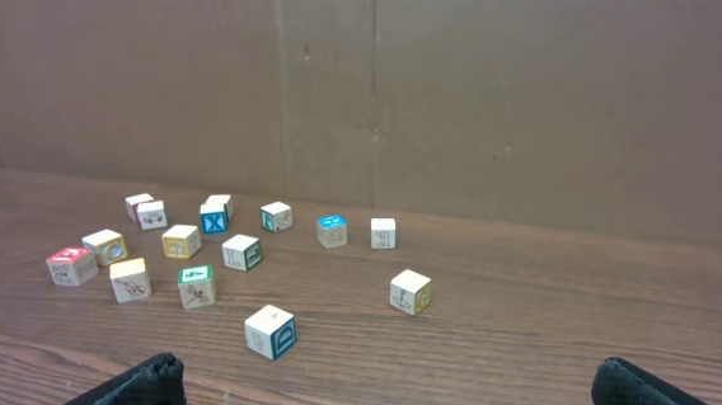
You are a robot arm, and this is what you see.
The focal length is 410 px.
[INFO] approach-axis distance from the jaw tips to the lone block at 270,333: 8 inches.
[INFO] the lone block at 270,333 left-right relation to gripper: Left.
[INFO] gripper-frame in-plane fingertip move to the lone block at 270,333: Left by 4 inches, then down by 6 inches.
